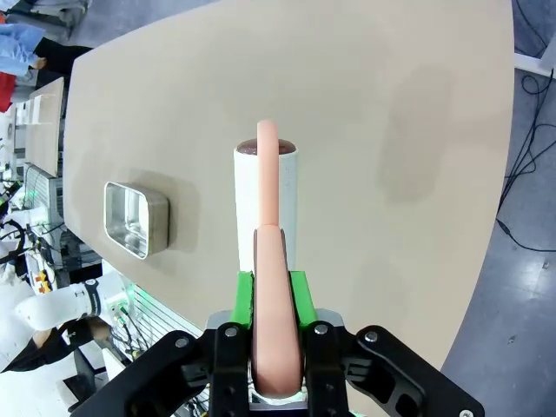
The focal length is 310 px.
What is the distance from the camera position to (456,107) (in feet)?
0.952

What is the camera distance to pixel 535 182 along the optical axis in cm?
89.5

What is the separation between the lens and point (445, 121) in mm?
300

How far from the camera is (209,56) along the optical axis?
0.478 meters

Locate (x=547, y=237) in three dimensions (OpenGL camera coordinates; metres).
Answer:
(1.023, -0.089, -0.881)

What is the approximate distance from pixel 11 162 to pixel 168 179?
12.336 ft

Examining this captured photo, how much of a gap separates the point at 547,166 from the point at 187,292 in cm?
125.7

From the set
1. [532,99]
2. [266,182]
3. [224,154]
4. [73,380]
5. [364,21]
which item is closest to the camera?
[266,182]

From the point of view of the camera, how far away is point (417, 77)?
0.310 m

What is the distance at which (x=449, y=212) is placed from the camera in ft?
1.020

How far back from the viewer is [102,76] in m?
0.705

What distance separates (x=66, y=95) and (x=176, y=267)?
5.582 ft

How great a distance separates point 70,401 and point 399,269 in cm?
336.0

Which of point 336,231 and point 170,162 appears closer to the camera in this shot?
point 336,231

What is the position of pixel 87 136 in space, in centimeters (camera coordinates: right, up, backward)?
(-55.6, 22.5, -77.8)

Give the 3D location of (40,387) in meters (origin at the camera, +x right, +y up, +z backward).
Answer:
(-2.433, -1.762, -2.177)

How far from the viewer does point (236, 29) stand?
1.444 ft

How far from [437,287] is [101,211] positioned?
0.795m

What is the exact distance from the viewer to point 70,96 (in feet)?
2.805

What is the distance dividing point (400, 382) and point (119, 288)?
1.096 m

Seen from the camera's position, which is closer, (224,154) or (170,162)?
(224,154)

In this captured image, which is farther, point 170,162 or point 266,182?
point 170,162

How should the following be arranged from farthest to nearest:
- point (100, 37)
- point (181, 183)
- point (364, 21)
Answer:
point (100, 37), point (181, 183), point (364, 21)
